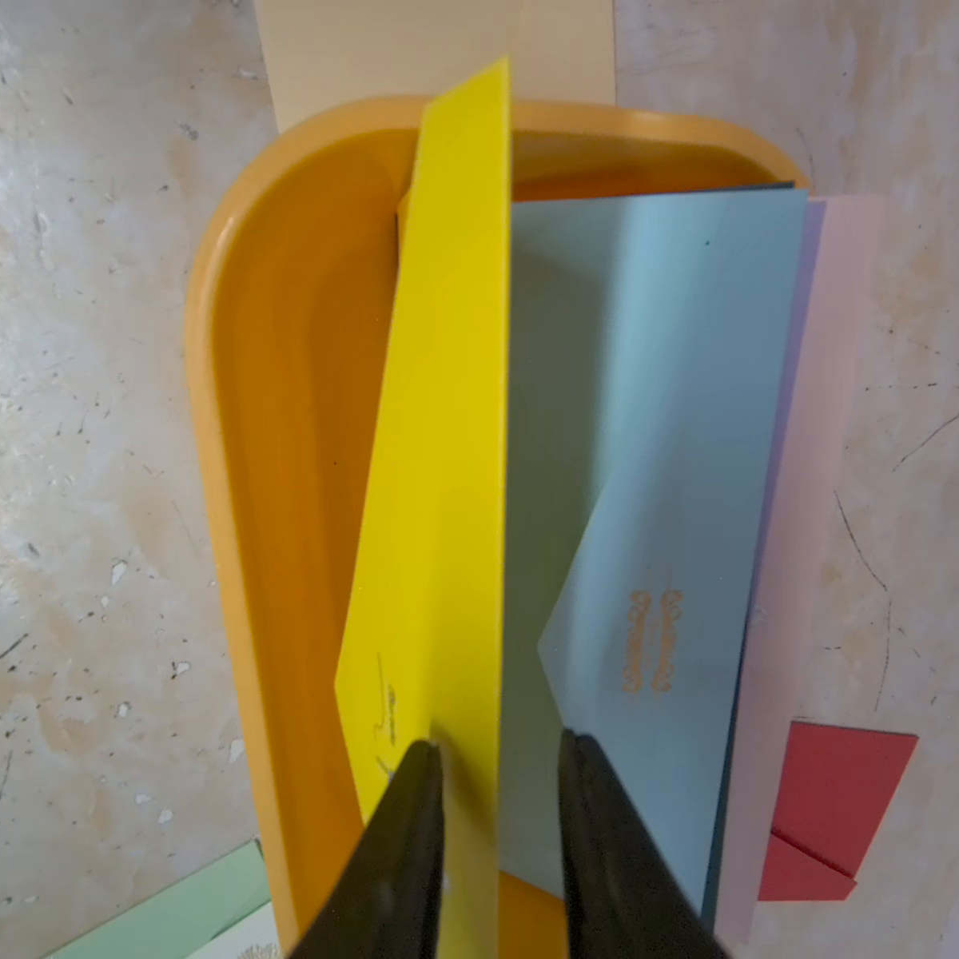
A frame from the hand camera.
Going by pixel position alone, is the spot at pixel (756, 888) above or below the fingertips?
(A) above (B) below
(B)

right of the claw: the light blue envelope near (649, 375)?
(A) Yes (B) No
(A)

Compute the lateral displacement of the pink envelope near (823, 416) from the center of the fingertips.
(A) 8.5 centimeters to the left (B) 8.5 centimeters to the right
(B)

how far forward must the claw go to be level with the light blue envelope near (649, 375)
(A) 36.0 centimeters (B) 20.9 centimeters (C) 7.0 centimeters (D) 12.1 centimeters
(C)

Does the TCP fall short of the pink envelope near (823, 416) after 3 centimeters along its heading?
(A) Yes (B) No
(A)

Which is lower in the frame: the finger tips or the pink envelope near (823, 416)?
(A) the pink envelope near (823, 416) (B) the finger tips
(B)

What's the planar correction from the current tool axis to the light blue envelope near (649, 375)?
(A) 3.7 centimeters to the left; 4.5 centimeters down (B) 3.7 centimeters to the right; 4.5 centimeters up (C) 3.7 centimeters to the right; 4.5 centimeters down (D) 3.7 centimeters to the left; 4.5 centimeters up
(B)

